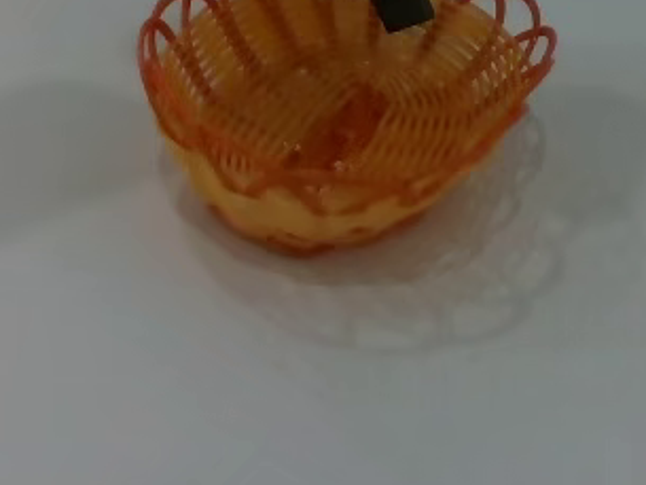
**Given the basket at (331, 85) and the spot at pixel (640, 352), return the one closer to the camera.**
The spot at pixel (640, 352).

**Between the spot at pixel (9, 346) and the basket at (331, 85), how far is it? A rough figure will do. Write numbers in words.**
Seventeen centimetres.

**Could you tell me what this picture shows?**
An orange and yellow woven basket with a looped rim sits on a plain pale surface, with a small dark object at the top edge of the view.

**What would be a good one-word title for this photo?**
Basket

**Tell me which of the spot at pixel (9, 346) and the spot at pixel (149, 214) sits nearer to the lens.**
The spot at pixel (9, 346).

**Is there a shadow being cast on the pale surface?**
Yes, there is a shadow on it.

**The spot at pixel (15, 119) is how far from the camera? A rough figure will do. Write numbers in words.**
Forty-four centimetres.

